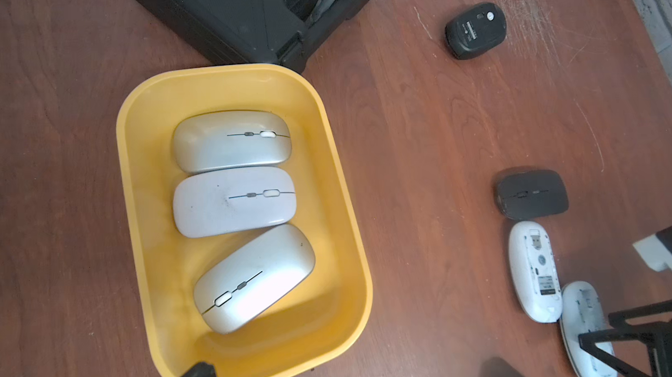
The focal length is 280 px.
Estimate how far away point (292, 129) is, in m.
0.31
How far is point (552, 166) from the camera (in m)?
0.41
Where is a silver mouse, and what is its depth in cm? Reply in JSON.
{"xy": [253, 278], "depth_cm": 24.9}
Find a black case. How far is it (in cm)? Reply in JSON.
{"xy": [236, 2], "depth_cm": 26.7}
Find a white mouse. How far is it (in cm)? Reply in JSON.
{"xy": [234, 199], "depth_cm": 26.2}
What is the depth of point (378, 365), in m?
0.29
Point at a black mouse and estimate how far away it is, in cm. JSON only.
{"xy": [531, 193], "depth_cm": 36.7}
